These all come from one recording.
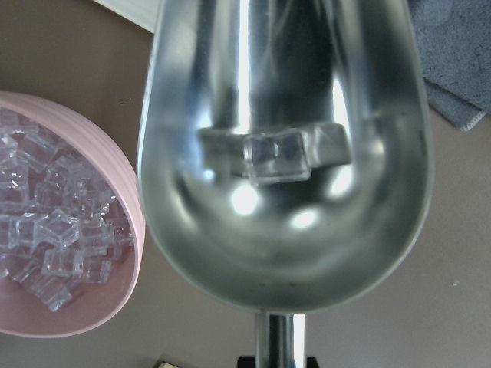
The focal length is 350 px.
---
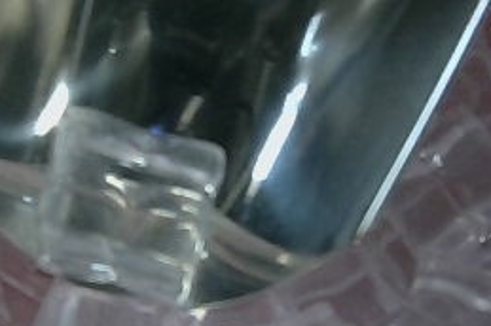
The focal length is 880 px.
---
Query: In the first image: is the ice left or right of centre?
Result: left
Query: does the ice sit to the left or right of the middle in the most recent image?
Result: left
